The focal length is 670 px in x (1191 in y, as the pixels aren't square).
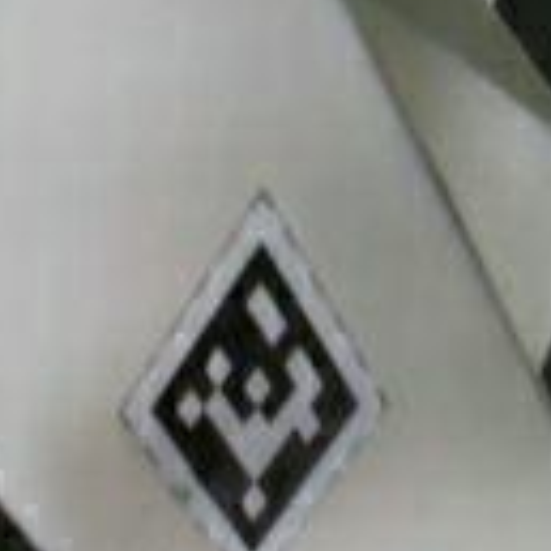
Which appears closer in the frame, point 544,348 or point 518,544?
point 518,544

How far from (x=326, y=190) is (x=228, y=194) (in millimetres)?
12

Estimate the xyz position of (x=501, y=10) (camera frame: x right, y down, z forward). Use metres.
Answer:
(0.086, -0.057, 0.251)

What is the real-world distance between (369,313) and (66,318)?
0.038 meters

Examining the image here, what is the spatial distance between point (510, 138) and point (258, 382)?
0.055 metres

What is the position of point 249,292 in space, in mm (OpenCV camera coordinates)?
(-3, 1, 85)

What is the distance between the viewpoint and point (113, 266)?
83 mm

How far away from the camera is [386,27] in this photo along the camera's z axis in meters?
0.107

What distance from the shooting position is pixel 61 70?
7.6 centimetres

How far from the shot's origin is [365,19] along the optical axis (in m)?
0.106

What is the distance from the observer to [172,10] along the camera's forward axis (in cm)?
7.5

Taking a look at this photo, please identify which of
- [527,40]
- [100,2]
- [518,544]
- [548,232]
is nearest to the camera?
[100,2]

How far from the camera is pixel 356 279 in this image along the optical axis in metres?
0.086

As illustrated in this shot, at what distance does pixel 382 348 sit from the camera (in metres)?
0.089

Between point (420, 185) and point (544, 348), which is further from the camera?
point (544, 348)

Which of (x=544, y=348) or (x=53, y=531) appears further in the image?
(x=544, y=348)

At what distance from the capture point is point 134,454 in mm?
89

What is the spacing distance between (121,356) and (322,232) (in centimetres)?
2.6

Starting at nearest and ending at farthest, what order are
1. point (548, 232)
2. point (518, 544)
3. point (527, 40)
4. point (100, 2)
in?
point (100, 2) → point (518, 544) → point (548, 232) → point (527, 40)

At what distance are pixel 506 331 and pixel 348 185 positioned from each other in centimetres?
2.6

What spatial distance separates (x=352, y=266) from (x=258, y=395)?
0.052 feet

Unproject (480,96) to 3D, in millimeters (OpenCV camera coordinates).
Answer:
(35, -17, 112)

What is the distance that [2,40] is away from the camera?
0.075 metres
